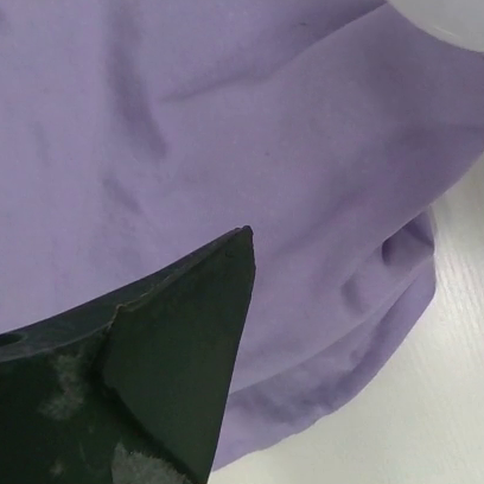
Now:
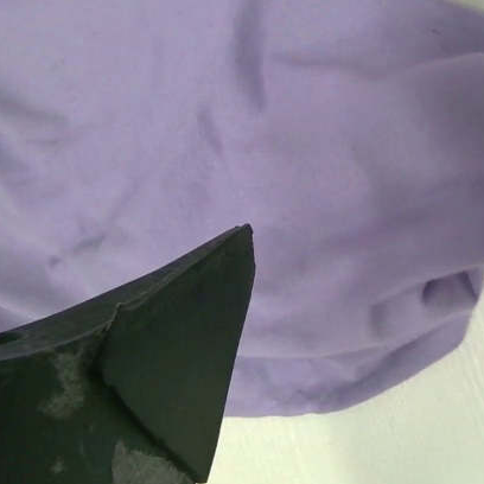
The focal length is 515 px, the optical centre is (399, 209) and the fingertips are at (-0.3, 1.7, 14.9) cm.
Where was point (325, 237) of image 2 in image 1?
[274, 248]
